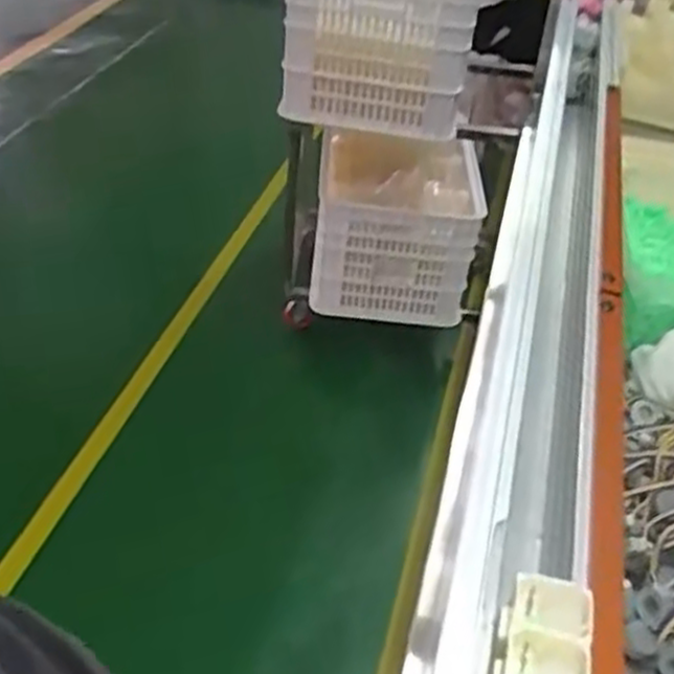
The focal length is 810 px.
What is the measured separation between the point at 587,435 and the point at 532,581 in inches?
6.26

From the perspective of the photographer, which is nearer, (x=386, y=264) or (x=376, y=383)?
(x=386, y=264)

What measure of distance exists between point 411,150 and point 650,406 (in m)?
1.35

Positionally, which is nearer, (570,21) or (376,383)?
(570,21)

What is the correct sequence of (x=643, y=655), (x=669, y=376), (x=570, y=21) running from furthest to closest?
(x=570, y=21) → (x=669, y=376) → (x=643, y=655)

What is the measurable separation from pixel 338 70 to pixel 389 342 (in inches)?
29.66

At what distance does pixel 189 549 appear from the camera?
82.50 inches

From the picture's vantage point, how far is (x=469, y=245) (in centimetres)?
183.1

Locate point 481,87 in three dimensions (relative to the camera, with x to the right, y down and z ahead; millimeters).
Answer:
(475, -818, 2607)

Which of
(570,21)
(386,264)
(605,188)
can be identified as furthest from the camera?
(386,264)

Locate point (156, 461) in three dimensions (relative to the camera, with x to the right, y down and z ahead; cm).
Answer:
(-47.6, 32.6, 214.7)

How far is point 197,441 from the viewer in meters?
2.15

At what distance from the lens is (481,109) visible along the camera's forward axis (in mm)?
2794

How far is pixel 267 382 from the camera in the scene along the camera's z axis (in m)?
2.20

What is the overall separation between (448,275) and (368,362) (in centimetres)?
36.5

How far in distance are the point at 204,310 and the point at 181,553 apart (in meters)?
0.66

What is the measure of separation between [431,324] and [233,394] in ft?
1.89

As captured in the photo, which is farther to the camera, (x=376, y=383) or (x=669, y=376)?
(x=376, y=383)

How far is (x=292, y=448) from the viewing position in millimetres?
2124

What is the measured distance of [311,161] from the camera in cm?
203.0

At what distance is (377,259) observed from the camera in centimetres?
186.9

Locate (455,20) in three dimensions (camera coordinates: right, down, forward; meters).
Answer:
(0.218, -0.581, 1.456)

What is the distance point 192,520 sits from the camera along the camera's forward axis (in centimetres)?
211.1
